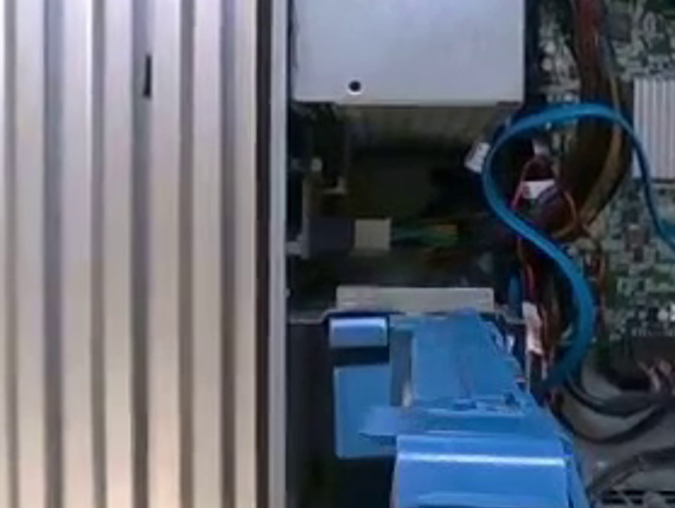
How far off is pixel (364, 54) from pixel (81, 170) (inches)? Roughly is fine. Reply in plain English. Pixel (81, 170) and pixel (364, 54) sit about 8 in from each other.
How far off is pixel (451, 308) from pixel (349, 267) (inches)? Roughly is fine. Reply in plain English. Pixel (349, 267) and pixel (451, 308) sit about 2 in from each other.
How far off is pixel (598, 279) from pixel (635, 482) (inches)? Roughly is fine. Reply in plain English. Pixel (635, 482) and pixel (598, 279) sit about 3 in from each other.
